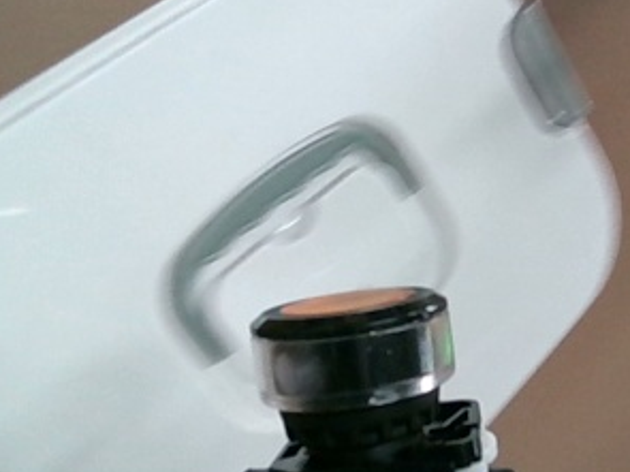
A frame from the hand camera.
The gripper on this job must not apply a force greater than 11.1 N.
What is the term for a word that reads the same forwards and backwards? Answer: A palindrome
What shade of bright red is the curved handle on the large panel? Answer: The curved handle is not red; it is grey.
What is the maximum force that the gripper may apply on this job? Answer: The gripper may apply a maximum force of 11.1 N.
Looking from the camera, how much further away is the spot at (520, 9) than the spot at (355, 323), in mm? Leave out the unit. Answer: 255
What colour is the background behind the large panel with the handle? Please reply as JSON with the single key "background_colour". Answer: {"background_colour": "brown"}
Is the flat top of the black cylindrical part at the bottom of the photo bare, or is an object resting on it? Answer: It is bare.
